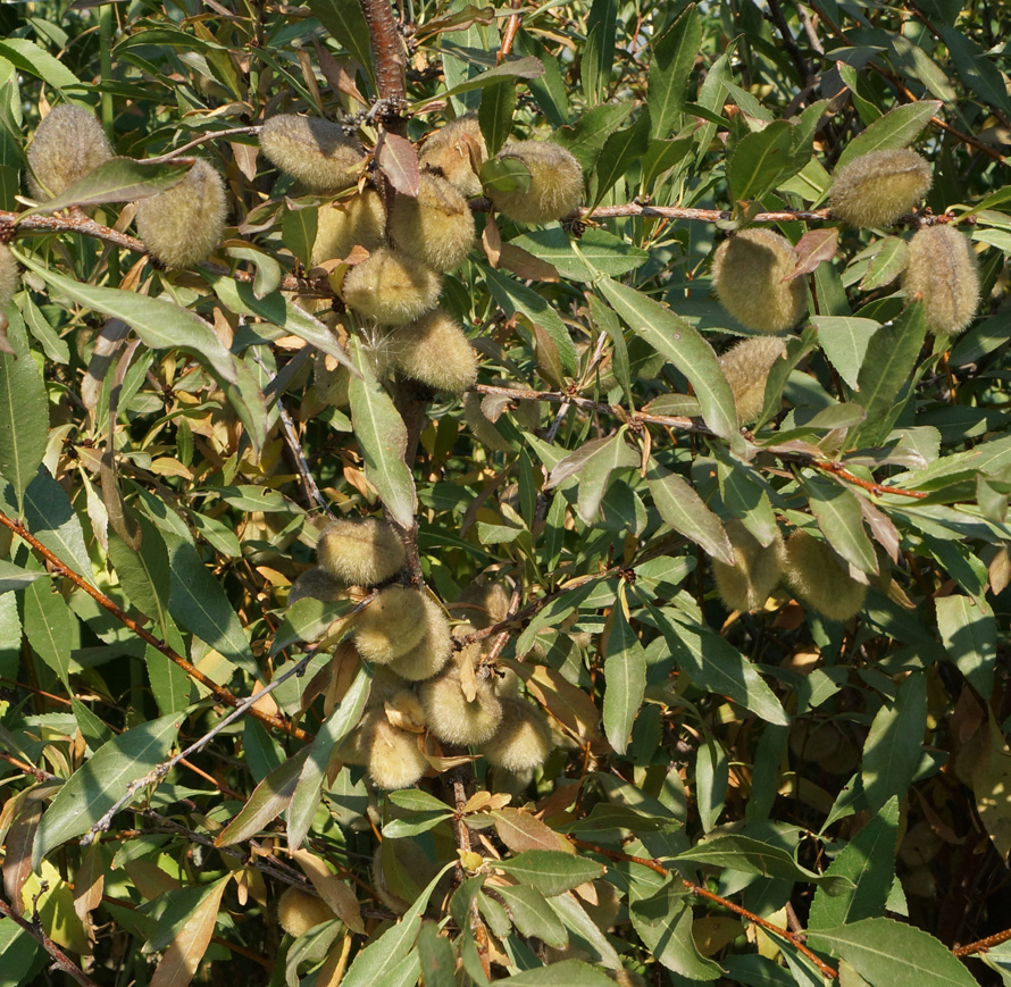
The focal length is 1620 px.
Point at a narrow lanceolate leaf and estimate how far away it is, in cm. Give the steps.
Position in the image: (147, 318)
Endpoints: (17, 257), (237, 373)
Apparent size = sqrt((237 - 17)^2 + (373 - 257)^2) = 249 px
Actual size ≈ 4.9 cm
Distance = focal length * actual size / apparent size = 1620 * 4.9 / 249 = 31.9 cm
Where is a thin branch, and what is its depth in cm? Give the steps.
Position in the image: (715, 900)
Endpoints: (571, 836), (837, 970)
Apparent size = sqrt((837 - 571)^2 + (970 - 836)^2) = 298 px
Actual size ≈ 7.5 cm
Distance = focal length * actual size / apparent size = 1620 * 7.5 / 298 = 40.8 cm
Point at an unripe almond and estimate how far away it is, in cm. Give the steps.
Position in the image: (943, 278)
Endpoints: (934, 226), (954, 334)
Apparent size = sqrt((954 - 934)^2 + (334 - 226)^2) = 110 px
Actual size ≈ 2.5 cm
Distance = focal length * actual size / apparent size = 1620 * 2.5 / 110 = 36.8 cm
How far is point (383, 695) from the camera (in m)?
0.413
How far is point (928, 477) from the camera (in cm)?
35.4
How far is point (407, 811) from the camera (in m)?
0.410
